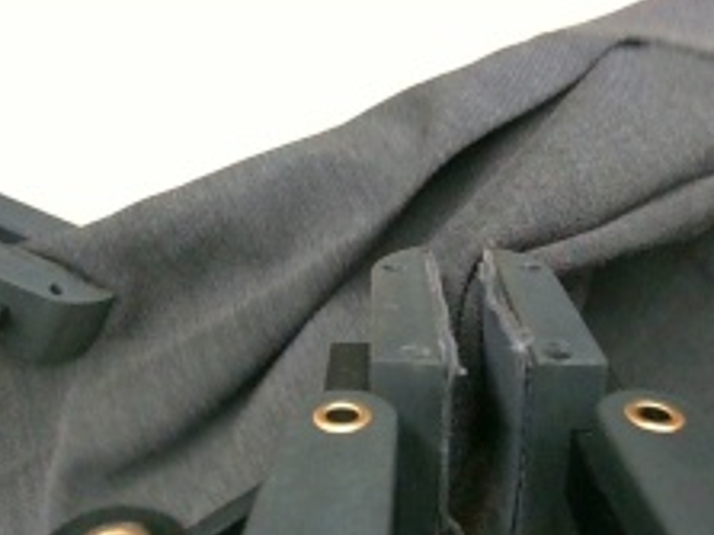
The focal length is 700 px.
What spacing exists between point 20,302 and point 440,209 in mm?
101

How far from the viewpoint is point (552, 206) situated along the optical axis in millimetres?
118

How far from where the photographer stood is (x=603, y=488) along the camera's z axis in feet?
0.212

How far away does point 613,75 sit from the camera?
13.7cm

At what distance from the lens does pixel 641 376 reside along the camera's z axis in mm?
173

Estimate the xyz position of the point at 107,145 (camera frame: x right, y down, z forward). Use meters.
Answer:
(-0.095, -0.047, 0.271)

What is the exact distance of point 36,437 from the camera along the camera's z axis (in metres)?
0.181

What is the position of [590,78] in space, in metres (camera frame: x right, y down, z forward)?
(0.048, -0.039, 0.140)

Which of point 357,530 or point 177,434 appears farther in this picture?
point 177,434

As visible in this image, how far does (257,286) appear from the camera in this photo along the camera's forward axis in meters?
0.158

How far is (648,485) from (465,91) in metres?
0.099

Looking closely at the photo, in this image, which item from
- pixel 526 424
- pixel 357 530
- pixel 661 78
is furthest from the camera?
pixel 661 78

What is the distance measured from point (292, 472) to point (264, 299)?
93mm

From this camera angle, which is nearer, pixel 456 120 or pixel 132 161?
pixel 456 120

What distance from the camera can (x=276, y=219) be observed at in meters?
0.154

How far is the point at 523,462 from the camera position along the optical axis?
0.079m

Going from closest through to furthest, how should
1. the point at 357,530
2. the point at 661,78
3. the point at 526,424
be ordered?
the point at 357,530 → the point at 526,424 → the point at 661,78

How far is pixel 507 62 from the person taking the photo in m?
0.144

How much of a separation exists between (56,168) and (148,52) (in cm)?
7.2

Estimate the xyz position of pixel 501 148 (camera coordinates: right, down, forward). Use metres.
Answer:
(0.029, -0.024, 0.140)

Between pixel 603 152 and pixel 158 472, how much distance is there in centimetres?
11.9

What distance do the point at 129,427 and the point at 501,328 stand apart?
10.3 cm

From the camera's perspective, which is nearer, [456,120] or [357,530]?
[357,530]
